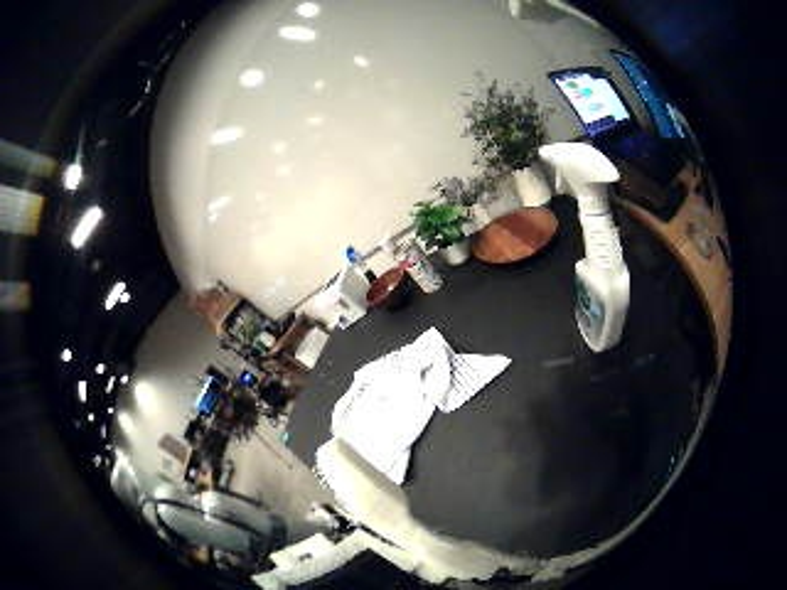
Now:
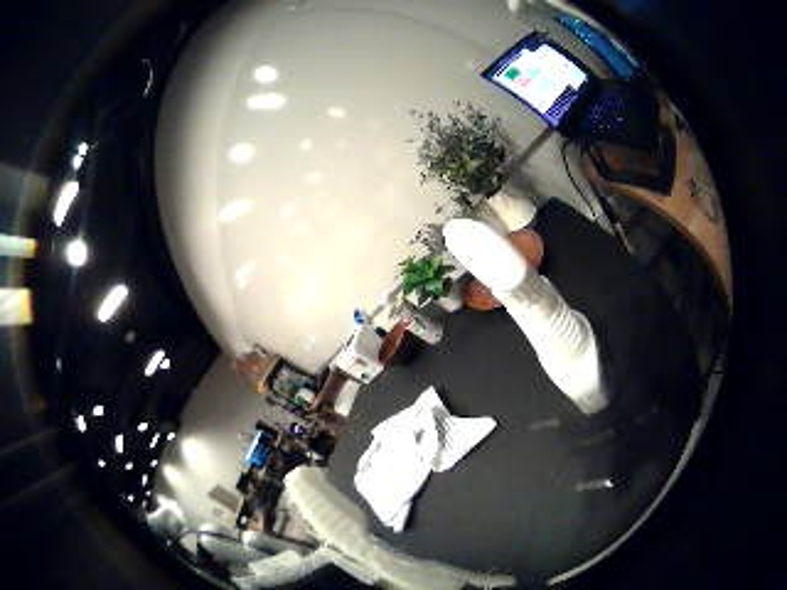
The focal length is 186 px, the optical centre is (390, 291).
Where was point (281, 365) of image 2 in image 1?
[242, 306]
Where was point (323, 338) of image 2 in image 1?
[292, 281]
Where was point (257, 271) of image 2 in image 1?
[240, 194]
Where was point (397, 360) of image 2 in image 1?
[387, 303]
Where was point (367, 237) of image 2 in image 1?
[379, 175]
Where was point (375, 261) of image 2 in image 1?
[378, 203]
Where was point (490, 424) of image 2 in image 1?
[505, 360]
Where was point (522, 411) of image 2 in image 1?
[533, 350]
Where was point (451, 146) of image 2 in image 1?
[503, 112]
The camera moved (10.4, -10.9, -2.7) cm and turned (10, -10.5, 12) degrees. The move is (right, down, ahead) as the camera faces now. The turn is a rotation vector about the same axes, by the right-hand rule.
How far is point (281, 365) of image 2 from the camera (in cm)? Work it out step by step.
In image 1: (242, 306)
Lens distortion: too large to triangulate
Depth ~ 221.1 cm
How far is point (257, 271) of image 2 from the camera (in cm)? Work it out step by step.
In image 1: (240, 194)
Lens distortion: too large to triangulate
Depth ~ 119.7 cm
